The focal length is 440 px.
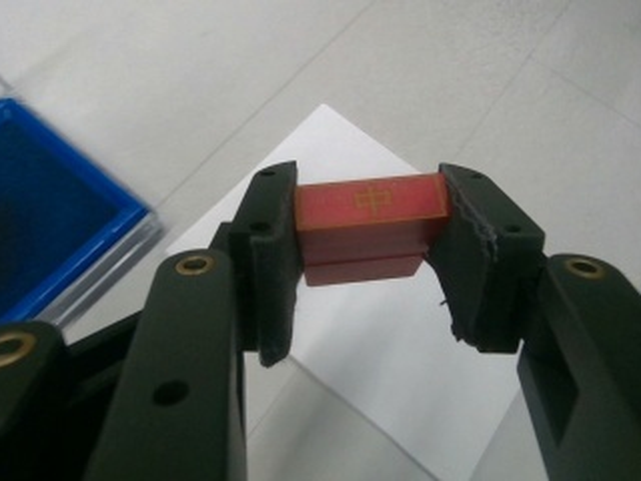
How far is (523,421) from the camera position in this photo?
172mm

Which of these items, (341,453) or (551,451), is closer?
(551,451)

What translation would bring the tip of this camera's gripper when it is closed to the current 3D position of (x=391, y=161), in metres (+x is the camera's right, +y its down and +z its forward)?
(0.026, -0.034, 0.104)

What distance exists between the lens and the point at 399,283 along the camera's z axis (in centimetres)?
18.9

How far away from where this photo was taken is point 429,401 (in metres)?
0.172

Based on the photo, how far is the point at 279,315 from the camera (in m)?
0.087

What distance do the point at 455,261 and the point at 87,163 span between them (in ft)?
0.515

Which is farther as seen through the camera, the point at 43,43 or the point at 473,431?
the point at 43,43

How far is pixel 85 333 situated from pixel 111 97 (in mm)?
114

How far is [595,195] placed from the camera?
0.216 meters

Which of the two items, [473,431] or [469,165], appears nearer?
[473,431]

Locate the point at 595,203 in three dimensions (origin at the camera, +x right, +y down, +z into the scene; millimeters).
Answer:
(140, -19, 214)

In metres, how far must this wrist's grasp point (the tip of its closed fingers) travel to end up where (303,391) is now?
0.090

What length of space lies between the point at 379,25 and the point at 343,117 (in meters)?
0.069

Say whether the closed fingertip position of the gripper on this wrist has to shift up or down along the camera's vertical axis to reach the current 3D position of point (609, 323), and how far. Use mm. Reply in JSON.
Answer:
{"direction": "down", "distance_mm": 17}

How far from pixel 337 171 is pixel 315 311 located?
0.068 meters

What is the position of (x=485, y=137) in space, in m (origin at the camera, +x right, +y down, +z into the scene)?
(0.086, -0.054, 0.223)

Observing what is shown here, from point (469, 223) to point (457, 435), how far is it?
115 millimetres

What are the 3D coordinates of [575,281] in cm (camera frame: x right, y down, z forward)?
(4.3, 0.7, 7.2)

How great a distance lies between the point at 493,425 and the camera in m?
0.170

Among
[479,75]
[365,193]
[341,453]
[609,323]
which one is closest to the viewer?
[609,323]

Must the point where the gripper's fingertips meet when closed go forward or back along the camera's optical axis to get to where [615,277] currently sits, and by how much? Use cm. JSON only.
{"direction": "back", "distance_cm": 3.5}

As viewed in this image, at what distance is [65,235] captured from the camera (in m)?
0.171

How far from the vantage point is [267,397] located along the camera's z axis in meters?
0.167

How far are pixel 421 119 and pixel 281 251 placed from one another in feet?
0.545

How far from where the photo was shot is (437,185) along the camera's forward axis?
0.335 feet

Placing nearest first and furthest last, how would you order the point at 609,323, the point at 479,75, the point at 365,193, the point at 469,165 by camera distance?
the point at 609,323
the point at 365,193
the point at 469,165
the point at 479,75
